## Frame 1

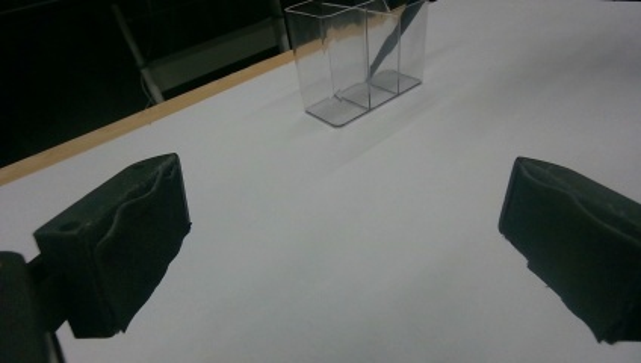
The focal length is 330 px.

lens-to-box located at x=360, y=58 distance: 29.3 centimeters
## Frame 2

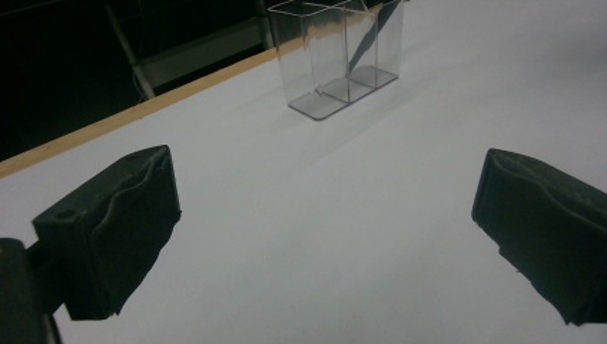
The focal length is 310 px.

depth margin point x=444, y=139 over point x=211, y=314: 9.0 centimeters
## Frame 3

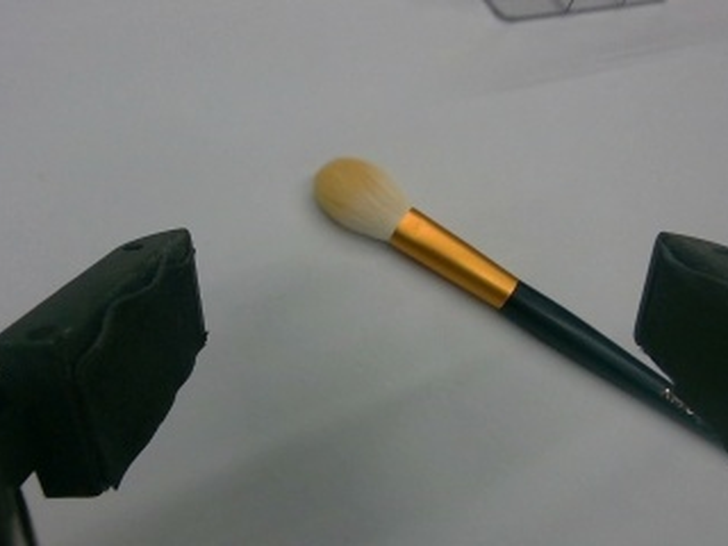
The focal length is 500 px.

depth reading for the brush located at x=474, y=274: 17.7 centimeters
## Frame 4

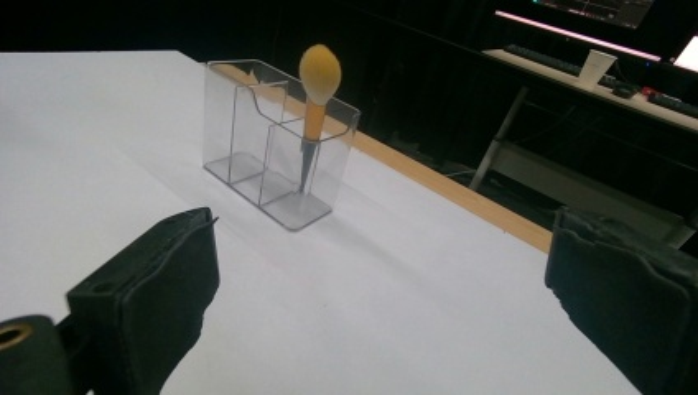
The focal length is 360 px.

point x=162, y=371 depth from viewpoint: 6.5 centimeters
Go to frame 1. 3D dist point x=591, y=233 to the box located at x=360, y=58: 26.0 centimeters
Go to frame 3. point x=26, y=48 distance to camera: 21.8 centimeters
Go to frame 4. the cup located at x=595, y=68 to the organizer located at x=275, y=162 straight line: 119.3 centimeters
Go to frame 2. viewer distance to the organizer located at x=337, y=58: 29.2 centimeters
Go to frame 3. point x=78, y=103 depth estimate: 20.7 centimeters
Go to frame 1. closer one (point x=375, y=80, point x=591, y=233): Point x=591, y=233
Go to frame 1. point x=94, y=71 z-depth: 156.1 centimeters
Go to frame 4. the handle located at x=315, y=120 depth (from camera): 23.9 centimeters
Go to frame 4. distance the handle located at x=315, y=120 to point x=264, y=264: 11.3 centimeters
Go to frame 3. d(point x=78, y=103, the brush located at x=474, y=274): 17.4 centimeters
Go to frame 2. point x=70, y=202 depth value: 6.1 centimeters
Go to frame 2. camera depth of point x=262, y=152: 29.1 centimeters
